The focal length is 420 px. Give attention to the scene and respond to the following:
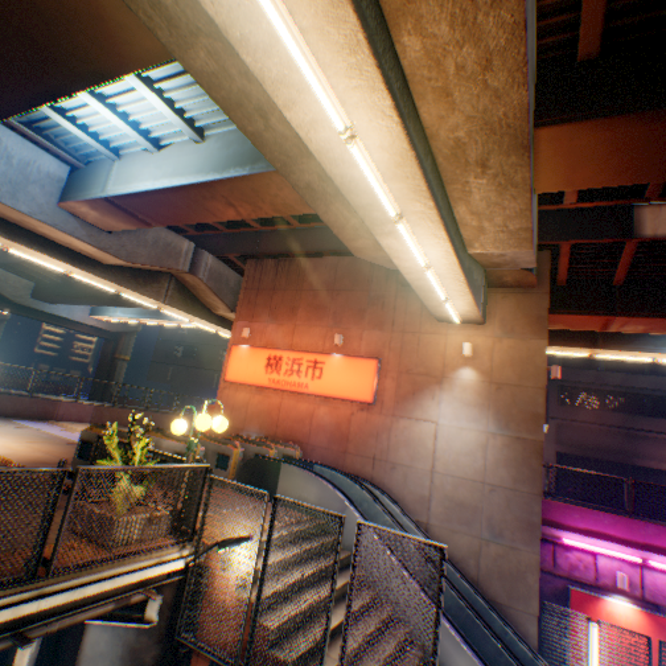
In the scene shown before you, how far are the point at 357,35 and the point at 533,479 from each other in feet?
41.1

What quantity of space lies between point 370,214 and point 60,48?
623cm

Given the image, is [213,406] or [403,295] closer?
[403,295]

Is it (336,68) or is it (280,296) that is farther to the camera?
(280,296)

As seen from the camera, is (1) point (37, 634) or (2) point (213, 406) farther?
(2) point (213, 406)

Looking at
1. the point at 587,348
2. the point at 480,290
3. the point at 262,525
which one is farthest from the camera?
the point at 587,348

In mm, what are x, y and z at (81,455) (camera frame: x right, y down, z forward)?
(-5921, 2853, 9660)

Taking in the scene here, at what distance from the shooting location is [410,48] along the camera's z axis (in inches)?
199

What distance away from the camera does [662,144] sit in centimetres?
735

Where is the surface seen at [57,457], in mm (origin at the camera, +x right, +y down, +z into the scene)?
(-7559, 3403, 11227)

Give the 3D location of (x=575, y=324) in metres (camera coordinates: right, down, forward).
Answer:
(9.60, -0.40, 17.76)

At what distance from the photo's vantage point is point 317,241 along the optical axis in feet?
59.4

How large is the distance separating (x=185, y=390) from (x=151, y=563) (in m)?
53.4

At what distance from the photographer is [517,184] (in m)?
7.55

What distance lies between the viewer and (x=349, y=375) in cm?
1573

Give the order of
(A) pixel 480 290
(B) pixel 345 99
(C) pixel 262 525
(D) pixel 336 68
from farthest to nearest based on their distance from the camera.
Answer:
1. (A) pixel 480 290
2. (C) pixel 262 525
3. (B) pixel 345 99
4. (D) pixel 336 68

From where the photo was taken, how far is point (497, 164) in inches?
279

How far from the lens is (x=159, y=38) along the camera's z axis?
17.4 ft

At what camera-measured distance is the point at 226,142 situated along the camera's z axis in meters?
10.6

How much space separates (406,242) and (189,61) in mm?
5274

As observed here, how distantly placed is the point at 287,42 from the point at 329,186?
4163 mm

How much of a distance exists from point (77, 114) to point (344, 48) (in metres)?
10.3

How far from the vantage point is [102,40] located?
6.45 metres
